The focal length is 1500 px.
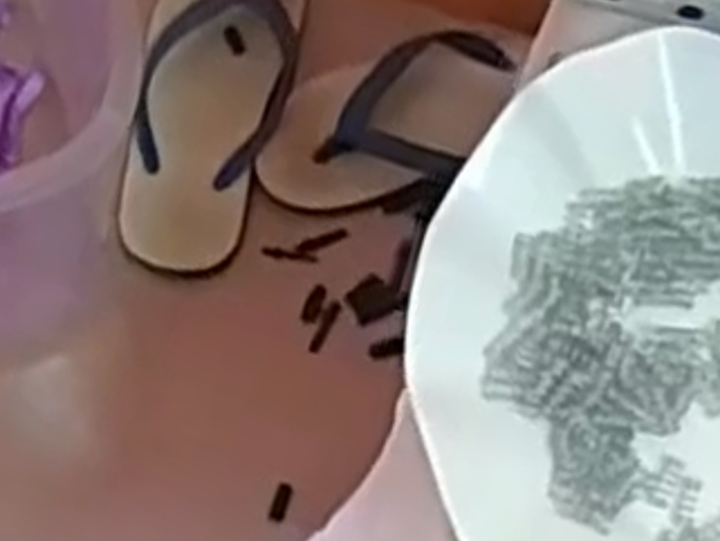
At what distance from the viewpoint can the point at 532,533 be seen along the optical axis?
0.360m

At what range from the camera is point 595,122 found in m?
0.404

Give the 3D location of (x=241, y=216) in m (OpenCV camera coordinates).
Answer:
(-0.074, -0.033, 0.928)

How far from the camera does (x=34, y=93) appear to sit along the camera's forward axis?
37.22 inches

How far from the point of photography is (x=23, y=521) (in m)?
0.958

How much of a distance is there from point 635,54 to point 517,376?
0.094 meters

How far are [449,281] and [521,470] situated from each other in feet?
0.164

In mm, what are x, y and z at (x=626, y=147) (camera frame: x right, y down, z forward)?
(70, -32, 406)

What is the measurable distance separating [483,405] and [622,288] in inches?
2.04

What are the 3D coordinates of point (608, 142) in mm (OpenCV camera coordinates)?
(65, -33, 405)

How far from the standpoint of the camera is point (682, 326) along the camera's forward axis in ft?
1.296

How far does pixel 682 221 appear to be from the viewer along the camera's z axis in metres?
0.402

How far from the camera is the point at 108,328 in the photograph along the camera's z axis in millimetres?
938

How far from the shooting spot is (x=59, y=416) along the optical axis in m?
0.959

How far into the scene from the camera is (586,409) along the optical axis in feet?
1.239
